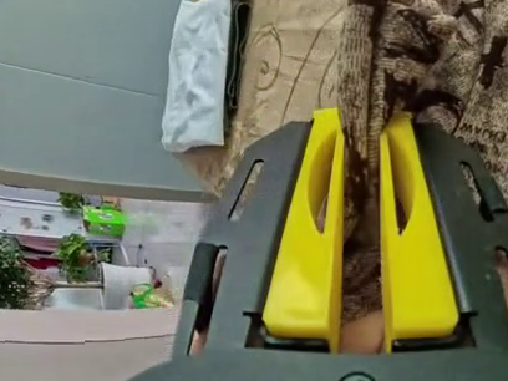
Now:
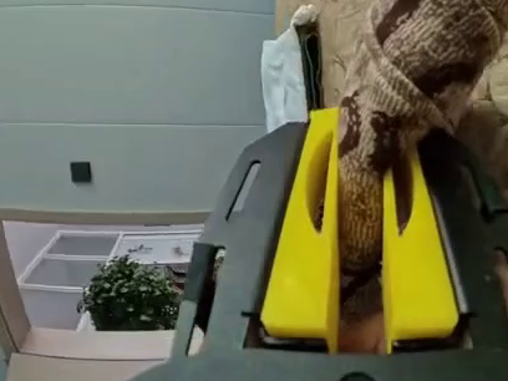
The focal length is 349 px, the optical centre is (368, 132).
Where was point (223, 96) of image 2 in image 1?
[114, 54]
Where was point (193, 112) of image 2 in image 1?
[78, 65]
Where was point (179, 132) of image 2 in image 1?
[59, 84]
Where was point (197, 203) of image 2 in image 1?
[61, 168]
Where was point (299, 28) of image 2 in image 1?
out of view
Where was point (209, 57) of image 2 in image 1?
[109, 9]
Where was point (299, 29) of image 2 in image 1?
out of view
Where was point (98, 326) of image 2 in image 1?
out of view
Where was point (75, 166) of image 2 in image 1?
out of view
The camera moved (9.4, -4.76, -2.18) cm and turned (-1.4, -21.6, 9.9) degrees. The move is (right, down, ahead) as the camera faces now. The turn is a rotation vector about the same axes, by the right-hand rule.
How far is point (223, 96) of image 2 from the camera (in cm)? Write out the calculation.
Same point in image 1: (114, 54)
Lens distortion: too large to triangulate
Estimated depth ≈ 159.1 cm
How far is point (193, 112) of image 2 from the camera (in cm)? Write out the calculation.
Same point in image 1: (78, 65)
Lens distortion: too large to triangulate
Estimated depth ≈ 153.0 cm
